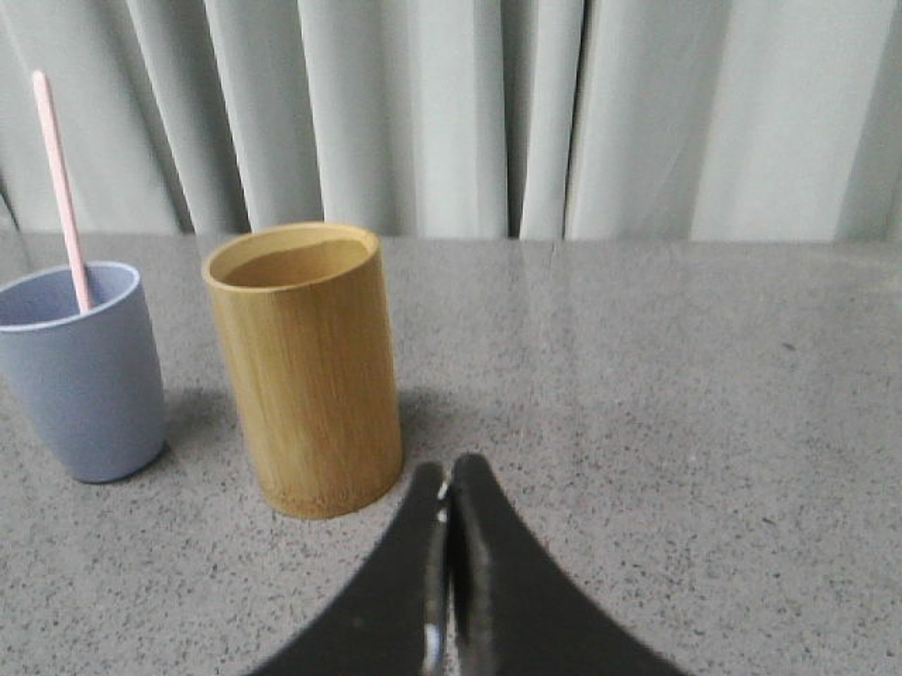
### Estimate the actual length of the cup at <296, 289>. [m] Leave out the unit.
0.149

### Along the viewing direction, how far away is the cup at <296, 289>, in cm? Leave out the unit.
29.0

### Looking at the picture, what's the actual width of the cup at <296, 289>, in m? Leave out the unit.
0.074

